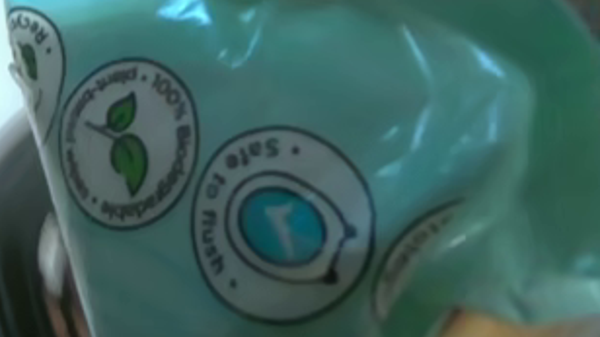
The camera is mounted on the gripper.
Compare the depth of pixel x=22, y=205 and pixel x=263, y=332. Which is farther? pixel x=22, y=205
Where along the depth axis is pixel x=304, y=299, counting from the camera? approximately 2.8 inches
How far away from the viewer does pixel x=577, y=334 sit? approximately 13.5 inches
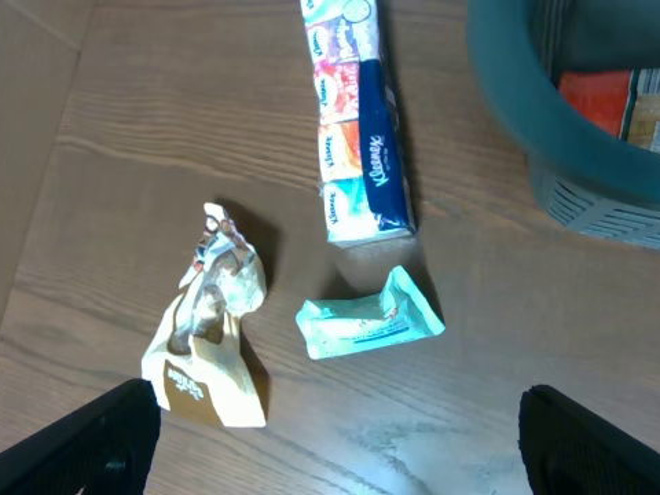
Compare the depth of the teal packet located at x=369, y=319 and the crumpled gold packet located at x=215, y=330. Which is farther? the crumpled gold packet
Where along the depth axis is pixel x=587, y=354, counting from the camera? approximately 14.5 inches
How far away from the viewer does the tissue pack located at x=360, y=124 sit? approximately 15.4 inches
